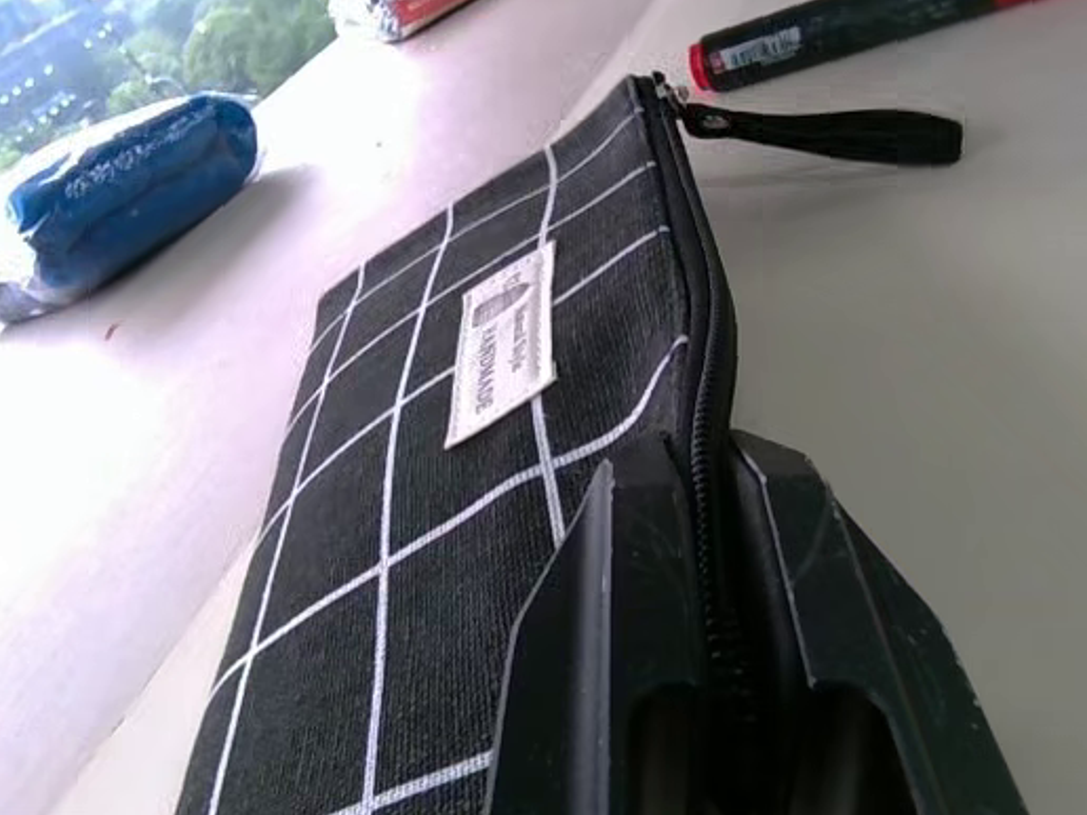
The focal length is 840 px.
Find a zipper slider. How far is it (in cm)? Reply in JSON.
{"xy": [892, 137], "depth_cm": 18.4}
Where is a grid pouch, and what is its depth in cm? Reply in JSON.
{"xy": [405, 548], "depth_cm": 14.4}
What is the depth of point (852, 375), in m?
0.142
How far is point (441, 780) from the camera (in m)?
0.107
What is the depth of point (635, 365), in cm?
13.3
